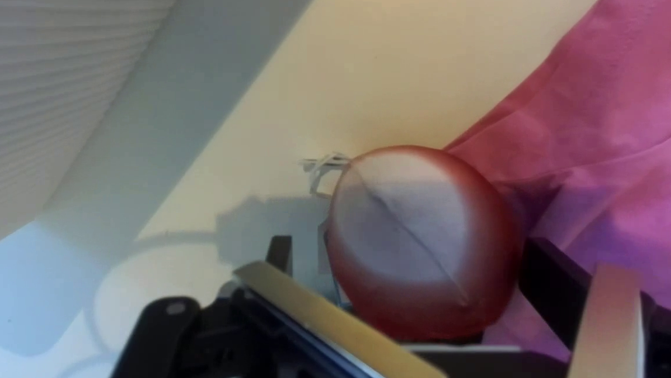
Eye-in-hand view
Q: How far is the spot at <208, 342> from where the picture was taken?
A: 102 millimeters.
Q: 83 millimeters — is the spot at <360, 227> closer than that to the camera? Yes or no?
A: No.
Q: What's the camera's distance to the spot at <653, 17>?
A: 164 millimeters.
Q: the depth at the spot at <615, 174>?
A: 173 millimeters.
